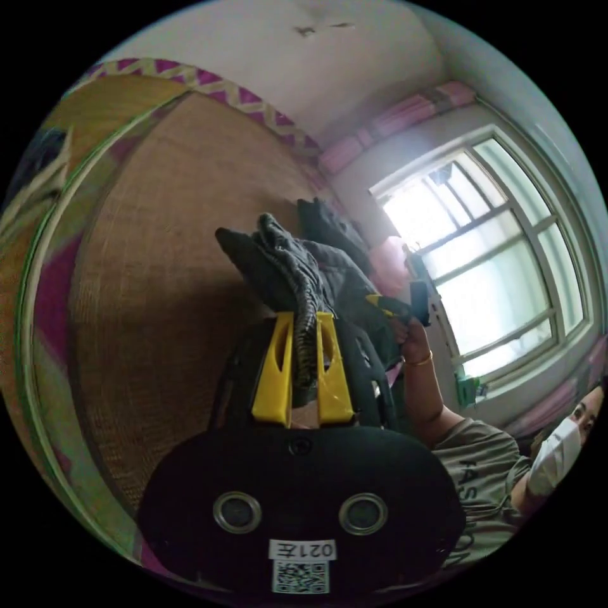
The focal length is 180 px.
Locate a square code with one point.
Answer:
(301,577)

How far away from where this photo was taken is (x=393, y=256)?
1.083 meters

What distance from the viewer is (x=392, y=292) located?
3.860 ft

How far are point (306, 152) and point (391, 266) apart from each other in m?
1.610

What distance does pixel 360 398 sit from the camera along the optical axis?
66 mm

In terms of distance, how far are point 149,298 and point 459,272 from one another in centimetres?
189.7

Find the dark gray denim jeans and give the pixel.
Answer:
(297, 266)

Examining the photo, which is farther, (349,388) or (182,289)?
(182,289)

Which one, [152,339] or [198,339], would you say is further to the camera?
[198,339]

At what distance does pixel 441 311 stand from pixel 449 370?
21.37 inches

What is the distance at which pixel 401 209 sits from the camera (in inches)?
60.36

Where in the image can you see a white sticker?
(302,550)

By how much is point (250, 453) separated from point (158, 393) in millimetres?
199

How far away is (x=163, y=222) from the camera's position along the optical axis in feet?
0.743

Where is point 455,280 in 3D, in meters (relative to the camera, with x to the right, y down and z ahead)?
(1.319, -0.256, 1.248)

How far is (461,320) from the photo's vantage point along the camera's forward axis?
122.7 centimetres

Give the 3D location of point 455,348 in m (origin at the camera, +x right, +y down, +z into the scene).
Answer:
(1.312, 0.349, 1.229)

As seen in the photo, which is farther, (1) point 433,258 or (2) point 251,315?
(1) point 433,258

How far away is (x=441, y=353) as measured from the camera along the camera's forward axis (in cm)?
126.8

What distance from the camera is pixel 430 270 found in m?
1.364
